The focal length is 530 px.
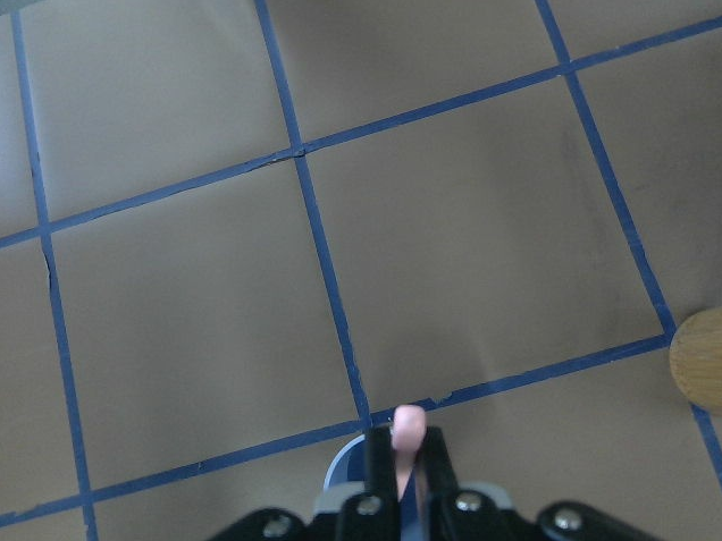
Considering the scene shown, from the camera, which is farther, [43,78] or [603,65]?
[43,78]

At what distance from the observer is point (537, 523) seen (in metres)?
0.109

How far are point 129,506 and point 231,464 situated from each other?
0.297 ft

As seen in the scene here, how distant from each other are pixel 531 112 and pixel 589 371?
21.7 cm

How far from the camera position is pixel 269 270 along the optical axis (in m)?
0.448

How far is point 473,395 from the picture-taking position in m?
0.410

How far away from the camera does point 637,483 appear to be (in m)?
0.386

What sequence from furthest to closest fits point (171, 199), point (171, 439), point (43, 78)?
point (43, 78)
point (171, 199)
point (171, 439)

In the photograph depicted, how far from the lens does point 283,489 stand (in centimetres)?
41.6

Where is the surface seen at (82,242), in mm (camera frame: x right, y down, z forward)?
(-250, -25, 474)

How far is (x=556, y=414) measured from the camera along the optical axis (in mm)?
401

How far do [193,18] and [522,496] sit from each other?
1.662ft

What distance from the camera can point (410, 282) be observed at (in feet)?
1.416

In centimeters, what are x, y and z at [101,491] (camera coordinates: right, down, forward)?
(-21.3, 18.2, 43.3)

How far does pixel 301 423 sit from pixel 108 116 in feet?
1.096

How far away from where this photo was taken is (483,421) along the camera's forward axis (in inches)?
16.01

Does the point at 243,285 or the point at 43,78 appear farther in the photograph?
the point at 43,78

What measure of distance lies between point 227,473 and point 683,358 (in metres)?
0.356

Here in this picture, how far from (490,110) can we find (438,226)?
110 millimetres

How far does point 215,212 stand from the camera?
46.3cm

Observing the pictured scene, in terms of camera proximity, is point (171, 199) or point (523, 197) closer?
point (523, 197)

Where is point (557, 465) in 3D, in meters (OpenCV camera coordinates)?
(0.148, 0.146, 0.395)

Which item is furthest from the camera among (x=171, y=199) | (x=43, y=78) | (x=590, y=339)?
(x=43, y=78)
